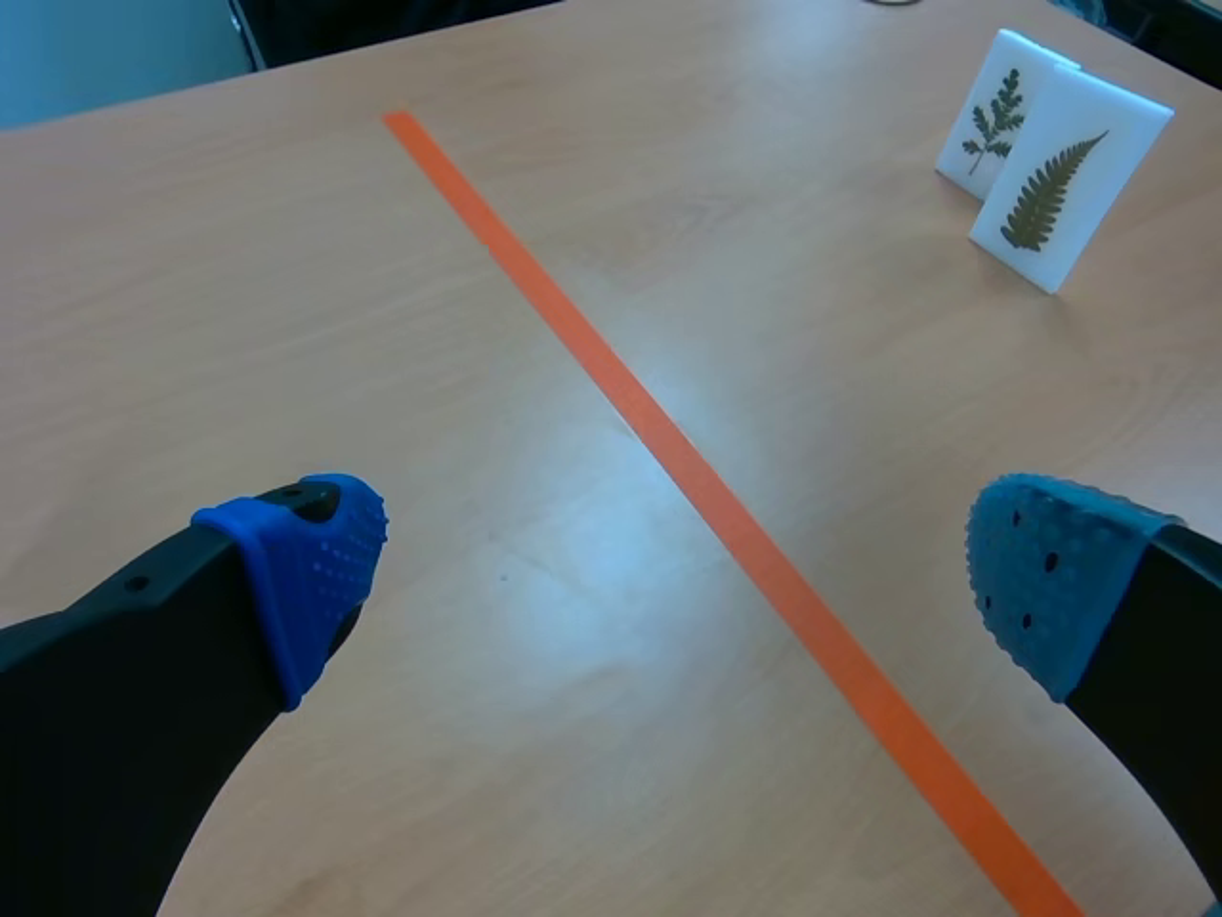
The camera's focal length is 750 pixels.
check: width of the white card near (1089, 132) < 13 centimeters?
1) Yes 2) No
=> 1)
